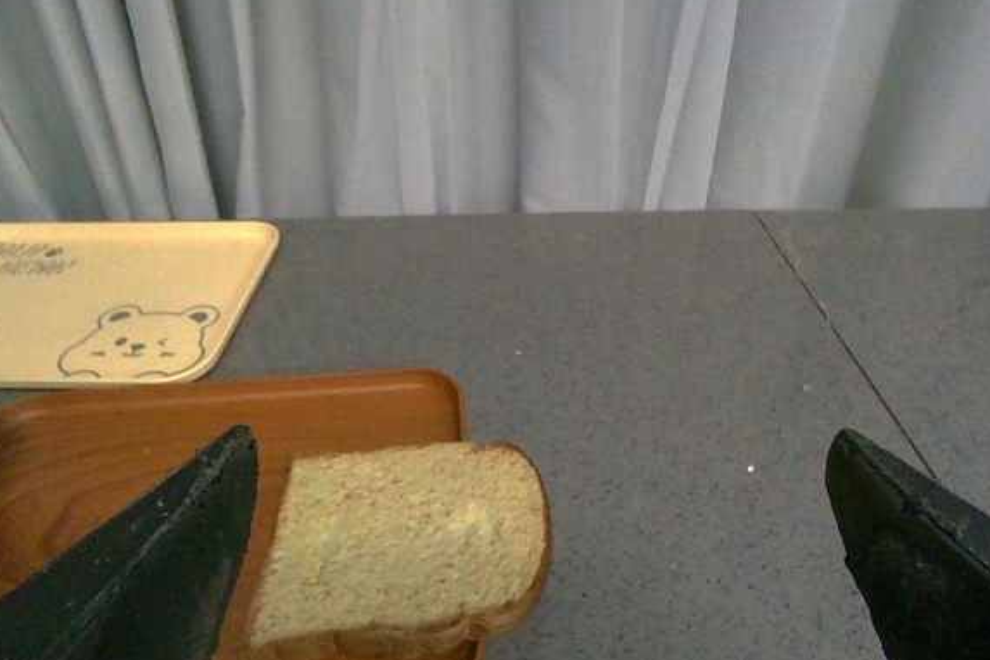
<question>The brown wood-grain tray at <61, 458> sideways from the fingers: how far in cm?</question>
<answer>left: 27.1</answer>
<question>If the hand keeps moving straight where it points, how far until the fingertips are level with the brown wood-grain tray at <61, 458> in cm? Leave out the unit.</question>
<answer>23.6</answer>
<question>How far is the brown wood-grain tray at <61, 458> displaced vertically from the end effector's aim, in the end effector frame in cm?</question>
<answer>down: 22.9</answer>
